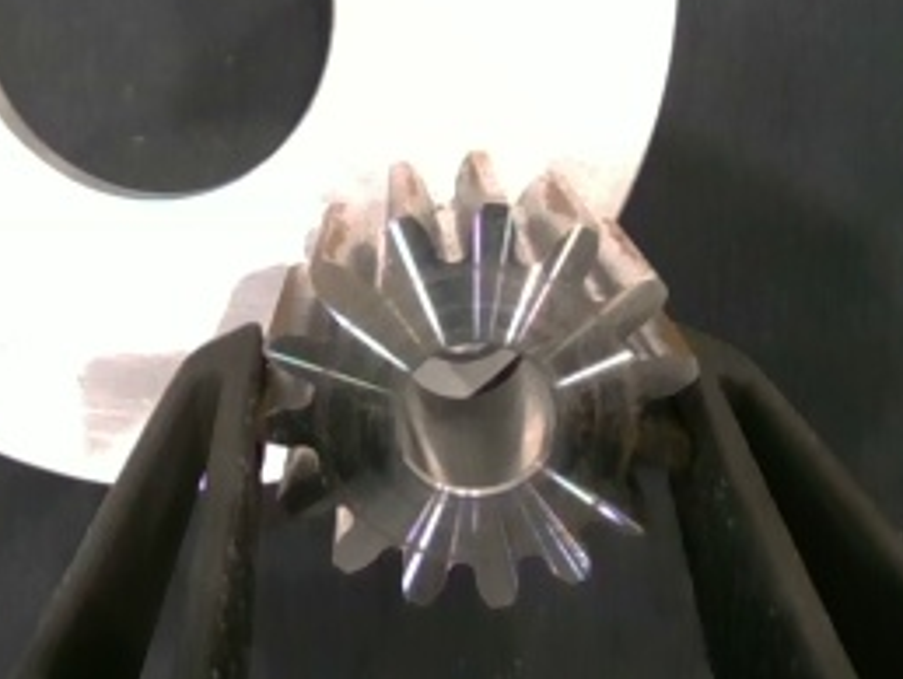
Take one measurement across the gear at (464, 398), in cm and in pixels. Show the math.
Actual size ≈ 4.2 cm
Endpoints: (403, 563), (547, 176)
Apparent size = √((547 - 403)² + (563 - 176)²) = 413 px
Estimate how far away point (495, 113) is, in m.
0.149
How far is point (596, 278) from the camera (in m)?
0.106
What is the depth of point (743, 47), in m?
0.153
